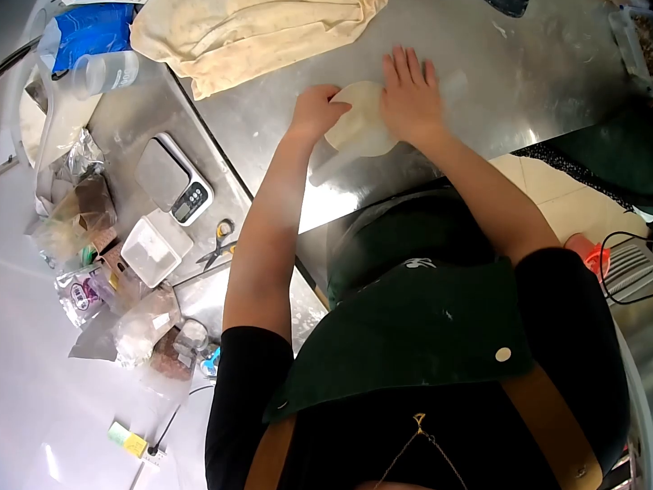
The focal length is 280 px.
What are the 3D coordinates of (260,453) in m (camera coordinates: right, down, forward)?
(-0.055, 0.174, 0.178)

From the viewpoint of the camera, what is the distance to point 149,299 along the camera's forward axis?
0.719 meters

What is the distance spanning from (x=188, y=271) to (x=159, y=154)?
0.346 metres

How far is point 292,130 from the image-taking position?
34.2 centimetres

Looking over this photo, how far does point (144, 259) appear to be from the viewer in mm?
685

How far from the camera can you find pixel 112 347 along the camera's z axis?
513 mm

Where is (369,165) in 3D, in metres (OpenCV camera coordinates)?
(0.072, -0.135, 0.451)

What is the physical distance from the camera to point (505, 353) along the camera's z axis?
0.485 ft

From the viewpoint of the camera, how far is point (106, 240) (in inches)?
25.75

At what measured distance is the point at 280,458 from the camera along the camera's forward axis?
0.171m

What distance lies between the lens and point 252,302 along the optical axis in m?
0.296

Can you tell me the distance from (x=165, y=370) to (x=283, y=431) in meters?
0.847

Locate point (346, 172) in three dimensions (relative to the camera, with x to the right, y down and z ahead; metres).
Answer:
(0.035, -0.127, 0.471)

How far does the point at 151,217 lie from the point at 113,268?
11.81 inches

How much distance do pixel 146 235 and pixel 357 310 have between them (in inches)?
26.86

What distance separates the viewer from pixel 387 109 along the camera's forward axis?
14.93 inches

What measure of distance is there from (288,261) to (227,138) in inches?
11.76
